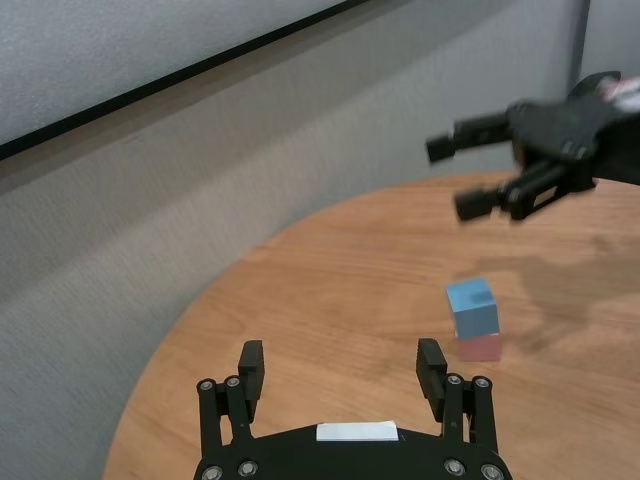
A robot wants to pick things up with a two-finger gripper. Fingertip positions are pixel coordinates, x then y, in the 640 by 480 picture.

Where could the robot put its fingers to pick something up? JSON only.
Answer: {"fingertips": [[438, 327], [509, 318]]}

